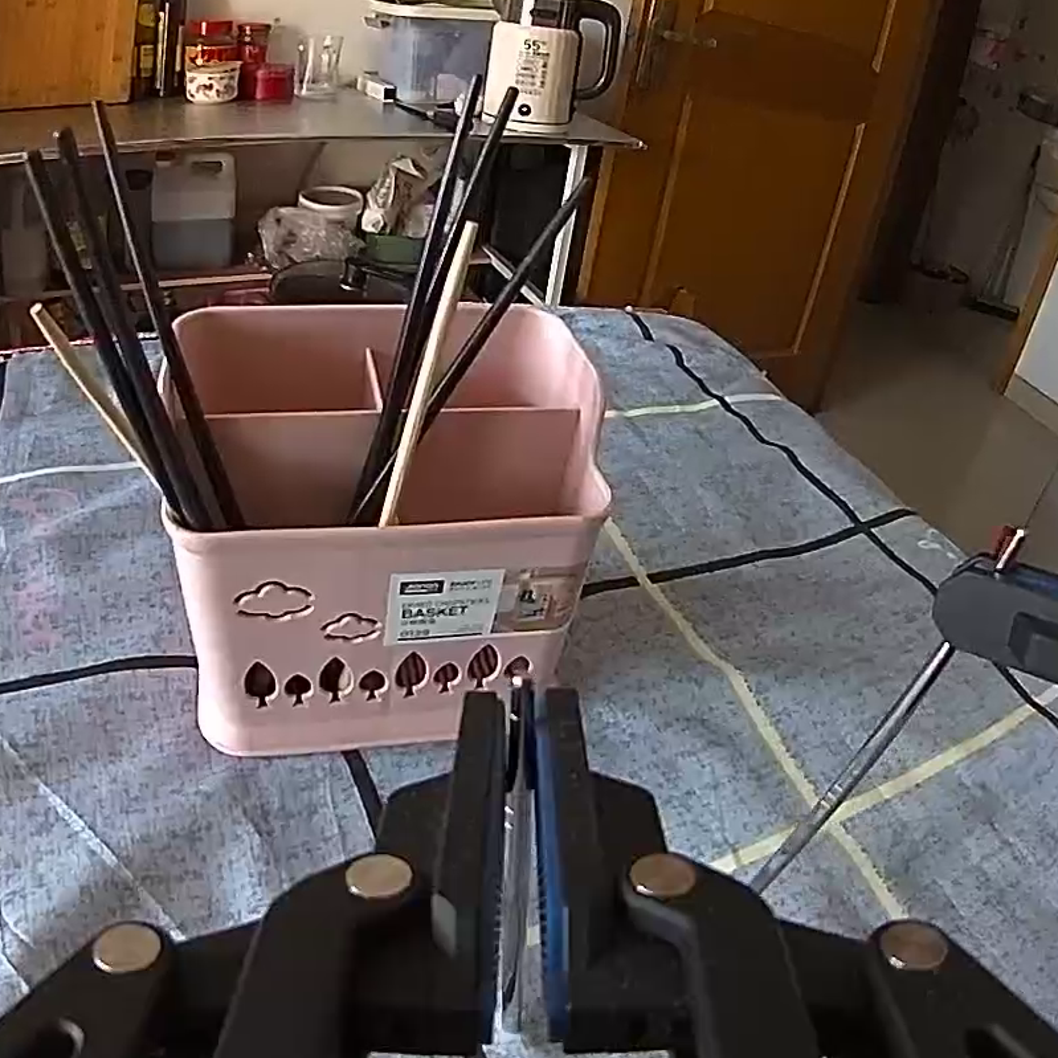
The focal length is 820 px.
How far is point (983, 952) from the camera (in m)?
0.25
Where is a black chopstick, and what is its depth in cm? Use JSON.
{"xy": [375, 486], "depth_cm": 27.1}
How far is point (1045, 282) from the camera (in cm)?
237.9
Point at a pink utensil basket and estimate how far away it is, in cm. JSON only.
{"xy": [330, 636], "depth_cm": 27.2}
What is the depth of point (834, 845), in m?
0.29
